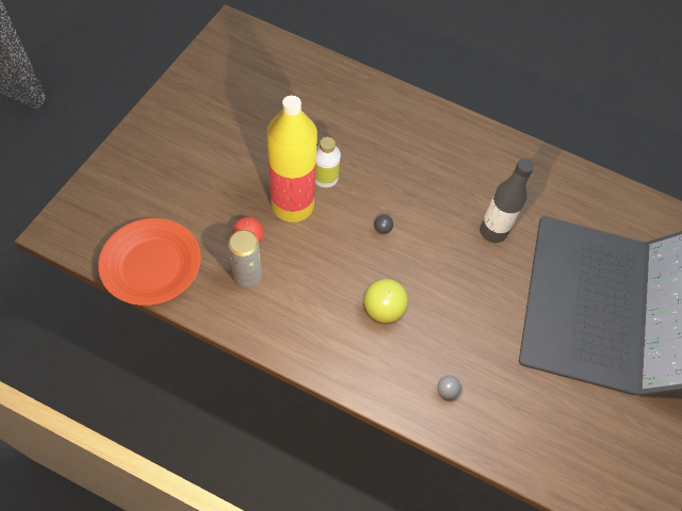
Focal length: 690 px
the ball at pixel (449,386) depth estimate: 1.21 m
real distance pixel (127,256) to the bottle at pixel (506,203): 0.73 m
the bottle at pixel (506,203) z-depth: 1.29 m
